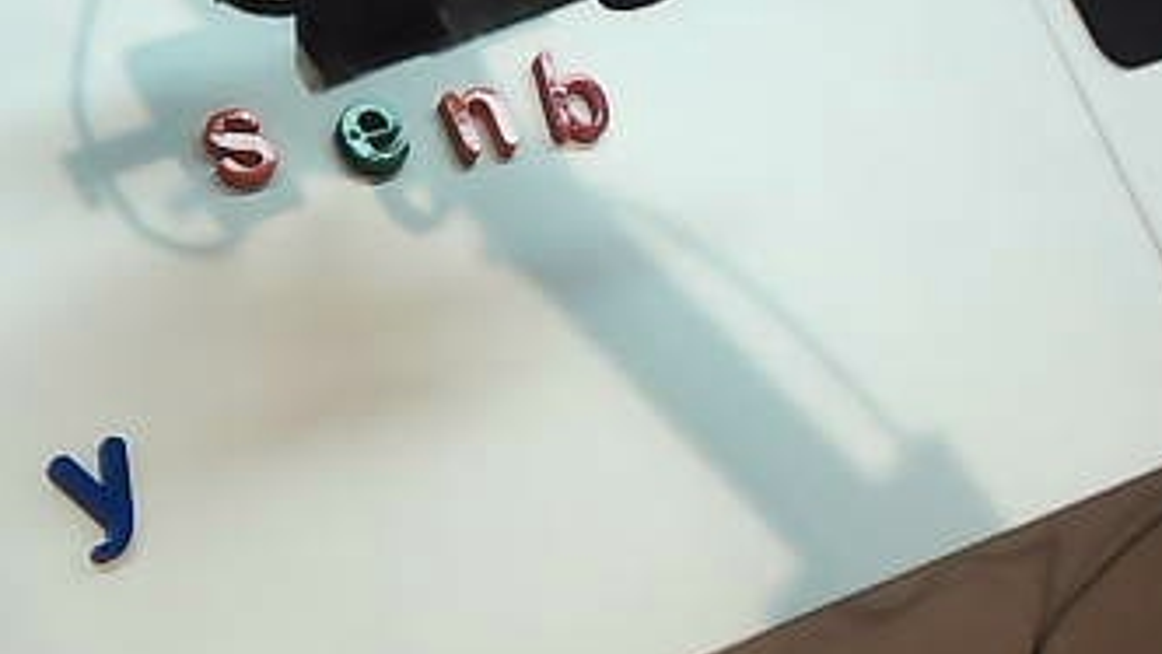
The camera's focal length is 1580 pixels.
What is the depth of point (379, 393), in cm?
49.0
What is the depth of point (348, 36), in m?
0.387
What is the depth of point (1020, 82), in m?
0.641
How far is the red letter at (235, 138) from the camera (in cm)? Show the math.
Real size ~ 2.9 cm
Endpoints: (221, 110), (260, 188)
Apparent size = sqrt((260 - 221)**2 + (188 - 110)**2) = 87 px
Distance from the camera = focal length * real size / apparent size = 1580 * 2.9 / 87 = 52.7 cm
